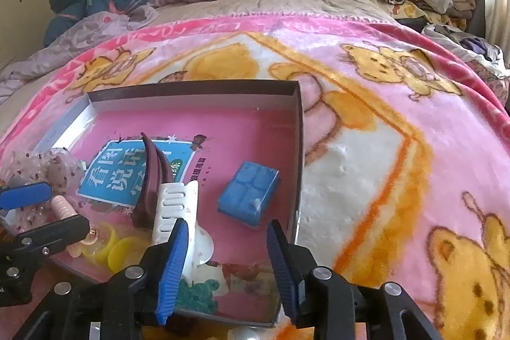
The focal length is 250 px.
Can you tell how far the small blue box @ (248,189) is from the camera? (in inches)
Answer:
6.6 in
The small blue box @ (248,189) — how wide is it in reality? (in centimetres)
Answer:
3.1 cm
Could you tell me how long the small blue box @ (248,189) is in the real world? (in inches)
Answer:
1.7 in
